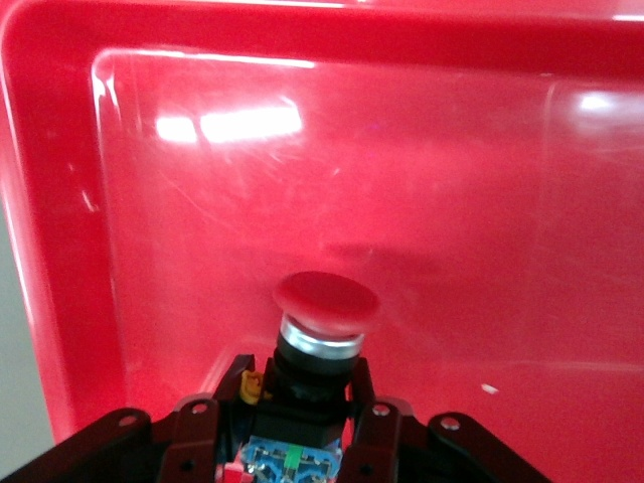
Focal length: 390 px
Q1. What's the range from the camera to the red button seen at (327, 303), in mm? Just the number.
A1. 129

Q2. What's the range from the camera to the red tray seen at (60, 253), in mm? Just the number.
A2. 166

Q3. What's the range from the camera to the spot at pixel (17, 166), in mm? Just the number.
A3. 146

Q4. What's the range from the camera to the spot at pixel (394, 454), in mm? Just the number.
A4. 90

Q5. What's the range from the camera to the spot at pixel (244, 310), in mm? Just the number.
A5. 186

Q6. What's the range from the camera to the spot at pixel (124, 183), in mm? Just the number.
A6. 173

